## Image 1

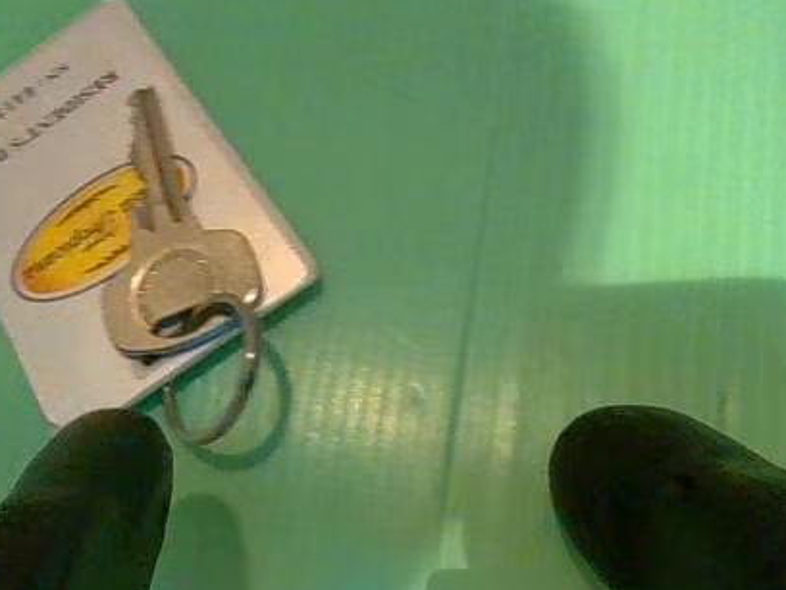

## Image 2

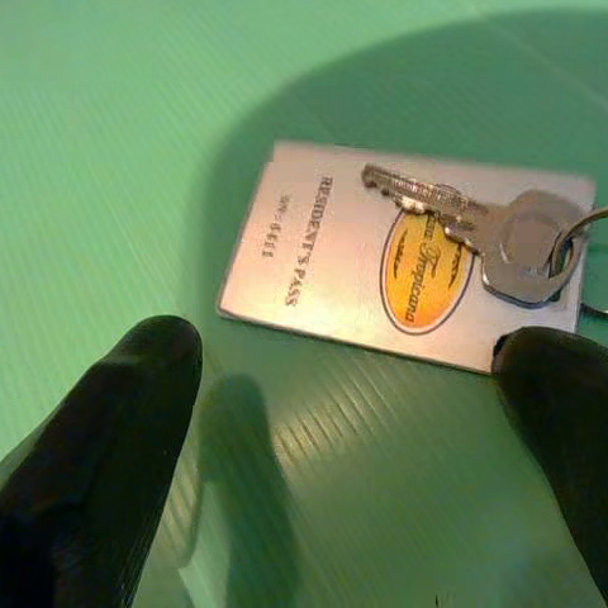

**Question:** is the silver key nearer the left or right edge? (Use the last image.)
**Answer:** Right.

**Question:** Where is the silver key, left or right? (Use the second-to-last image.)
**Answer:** Left.

